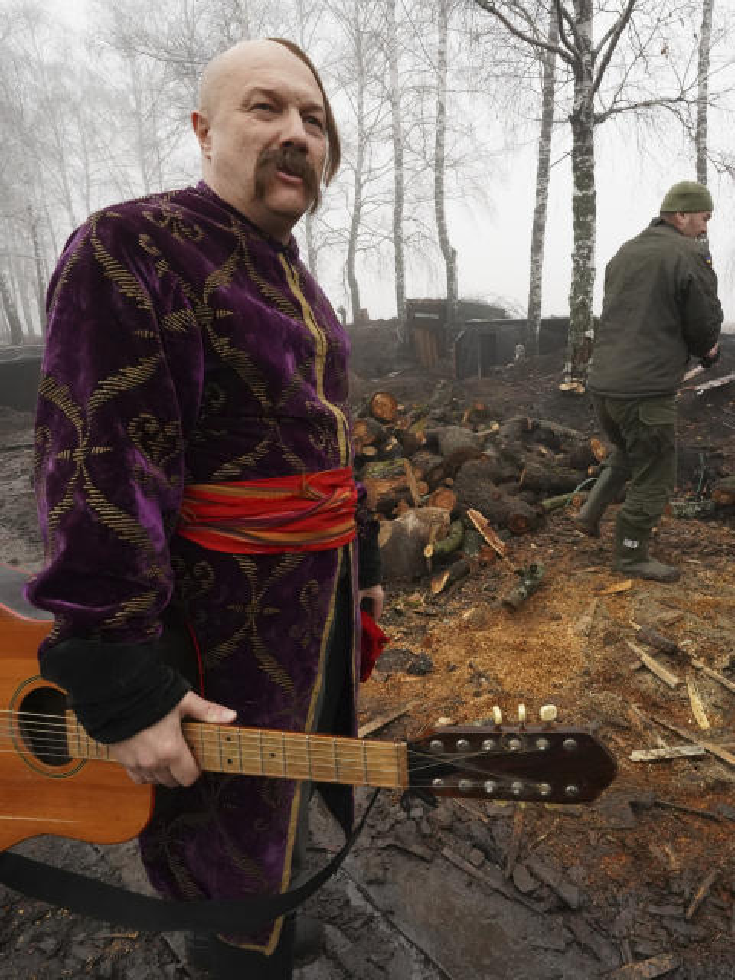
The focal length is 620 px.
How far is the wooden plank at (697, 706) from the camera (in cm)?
343.0
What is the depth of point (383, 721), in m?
3.438
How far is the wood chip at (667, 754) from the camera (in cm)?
312.1
